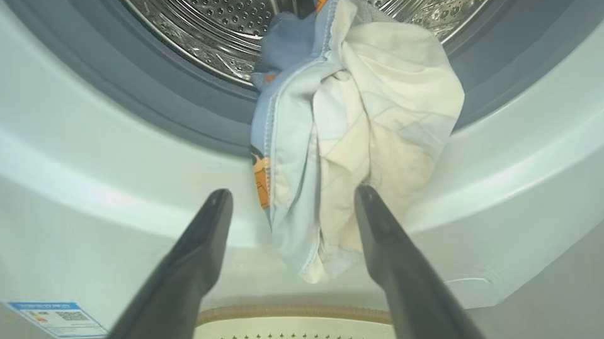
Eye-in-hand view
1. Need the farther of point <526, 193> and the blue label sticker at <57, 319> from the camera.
the blue label sticker at <57, 319>
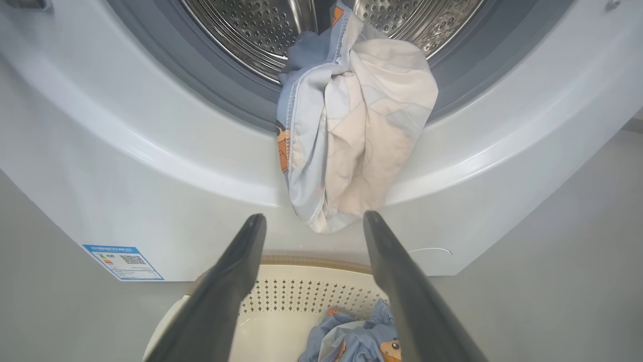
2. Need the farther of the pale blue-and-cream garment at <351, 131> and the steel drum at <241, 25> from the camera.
the steel drum
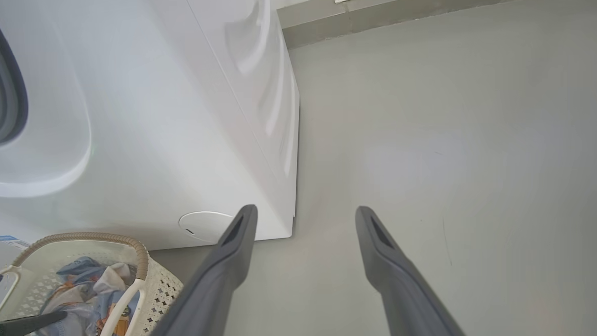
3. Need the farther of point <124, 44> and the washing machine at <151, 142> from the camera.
the washing machine at <151, 142>
